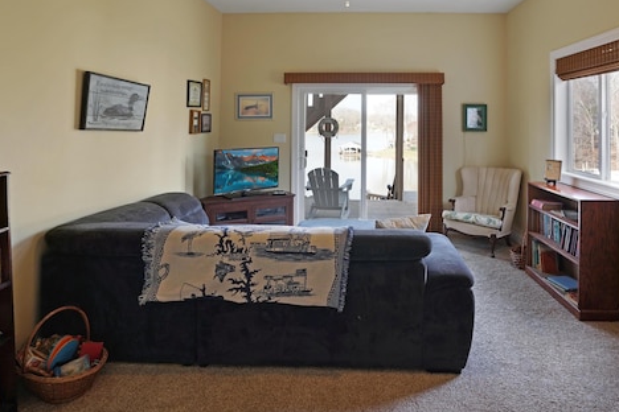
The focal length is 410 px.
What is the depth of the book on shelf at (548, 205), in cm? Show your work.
Opposite edges: (529, 203), (562, 207)
Real size ~ 29.5 cm
Size in the image = sqrt((562 - 529)**2 + (207 - 203)**2) = 33 px
Depth = focal length * real size / size in the image = 410 * 29.5 / 33 = 366.5 cm
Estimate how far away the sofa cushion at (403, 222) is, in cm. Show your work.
Opposite edges: (375, 222), (429, 222)
Real size ~ 36.1 cm
Size in the image = 429 - 375 = 54 px
Depth = focal length * real size / size in the image = 410 * 36.1 / 54 = 274.1 cm
